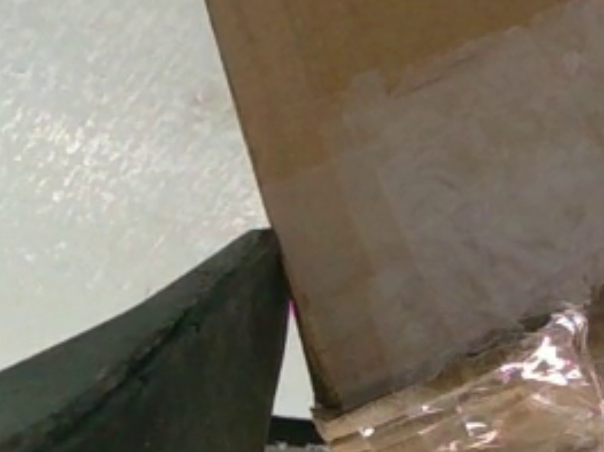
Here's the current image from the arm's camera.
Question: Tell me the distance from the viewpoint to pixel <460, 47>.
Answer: Somewhere near 151 millimeters.

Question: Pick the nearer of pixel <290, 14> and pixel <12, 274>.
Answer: It looks like pixel <290, 14> is nearer.

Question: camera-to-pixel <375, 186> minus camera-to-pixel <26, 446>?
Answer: 61 millimeters farther.

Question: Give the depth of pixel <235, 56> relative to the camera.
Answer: I'd estimate 167 millimeters.

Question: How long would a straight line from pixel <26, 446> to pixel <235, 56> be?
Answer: ~96 millimeters

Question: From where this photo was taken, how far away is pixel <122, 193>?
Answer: Around 347 millimeters.

